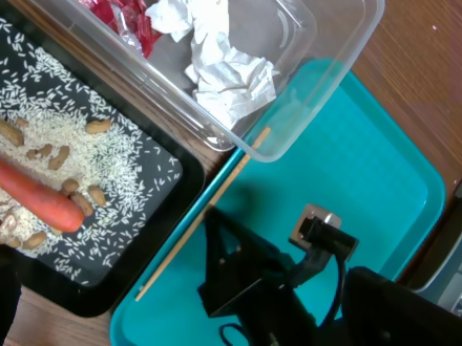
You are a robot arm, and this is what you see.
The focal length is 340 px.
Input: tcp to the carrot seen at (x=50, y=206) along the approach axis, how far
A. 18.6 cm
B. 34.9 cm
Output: A
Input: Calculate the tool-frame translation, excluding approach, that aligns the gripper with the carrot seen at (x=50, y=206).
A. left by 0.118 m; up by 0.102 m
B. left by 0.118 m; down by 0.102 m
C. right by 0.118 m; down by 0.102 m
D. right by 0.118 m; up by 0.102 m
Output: B
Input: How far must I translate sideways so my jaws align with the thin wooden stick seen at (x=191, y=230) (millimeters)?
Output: right by 11 mm
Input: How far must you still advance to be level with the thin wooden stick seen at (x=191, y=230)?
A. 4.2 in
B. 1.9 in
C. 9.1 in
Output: C
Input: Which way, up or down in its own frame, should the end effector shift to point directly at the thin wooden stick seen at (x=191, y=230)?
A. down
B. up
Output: A
